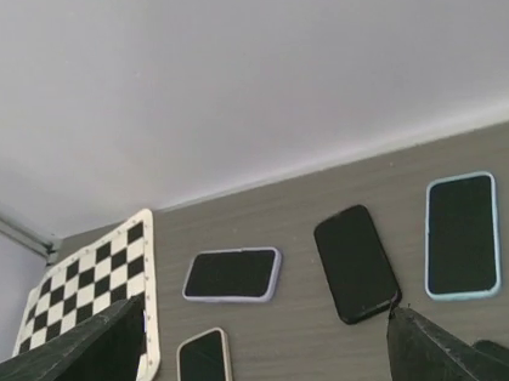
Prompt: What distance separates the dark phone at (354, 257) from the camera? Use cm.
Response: 63.4 centimeters.

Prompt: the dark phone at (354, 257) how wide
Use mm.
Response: 76 millimeters.

